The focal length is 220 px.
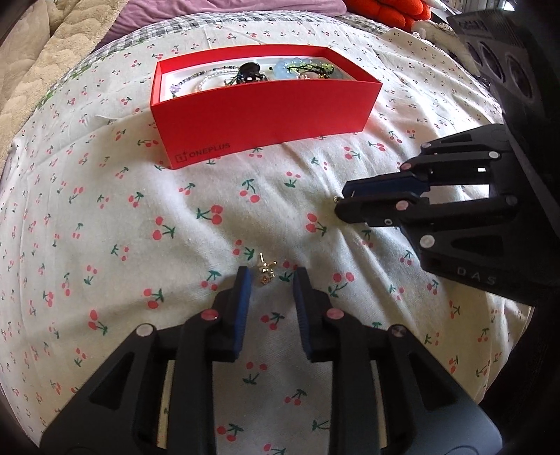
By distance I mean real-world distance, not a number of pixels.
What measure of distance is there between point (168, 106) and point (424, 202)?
149mm

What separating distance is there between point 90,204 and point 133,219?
0.165ft

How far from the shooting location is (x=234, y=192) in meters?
0.137

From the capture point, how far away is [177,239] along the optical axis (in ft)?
0.380

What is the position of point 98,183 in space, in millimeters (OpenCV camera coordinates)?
(-134, -28, 127)

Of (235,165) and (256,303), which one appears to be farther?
(235,165)

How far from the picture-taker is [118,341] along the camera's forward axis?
0.085 meters

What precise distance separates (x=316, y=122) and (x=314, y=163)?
37 mm

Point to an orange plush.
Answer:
(389, 11)

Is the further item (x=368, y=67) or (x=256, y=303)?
(x=368, y=67)

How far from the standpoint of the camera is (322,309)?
0.267 feet

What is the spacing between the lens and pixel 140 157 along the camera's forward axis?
0.137 metres

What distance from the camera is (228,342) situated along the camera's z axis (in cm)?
6.6

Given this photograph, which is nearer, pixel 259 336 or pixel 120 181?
pixel 259 336

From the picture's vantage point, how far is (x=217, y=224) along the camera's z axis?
0.128 m

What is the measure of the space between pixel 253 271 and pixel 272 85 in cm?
11.3

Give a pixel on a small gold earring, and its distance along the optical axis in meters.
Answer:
(265, 272), 0.118 meters

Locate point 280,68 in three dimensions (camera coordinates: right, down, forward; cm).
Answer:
(0.9, -13.8, 16.0)

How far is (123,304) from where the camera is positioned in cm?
9.5

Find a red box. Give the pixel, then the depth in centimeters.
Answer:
(263, 112), 13.2 centimeters

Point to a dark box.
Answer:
(496,56)
